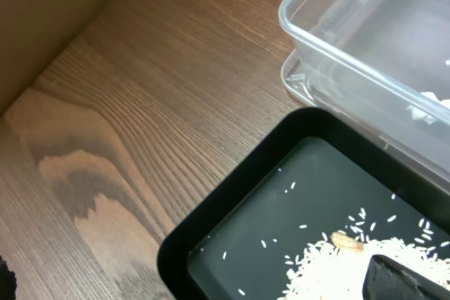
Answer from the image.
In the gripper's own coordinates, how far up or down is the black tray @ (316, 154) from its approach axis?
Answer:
7.6 centimeters down
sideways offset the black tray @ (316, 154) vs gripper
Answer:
11.0 centimeters to the right
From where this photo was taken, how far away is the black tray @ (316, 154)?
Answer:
31.9 centimeters
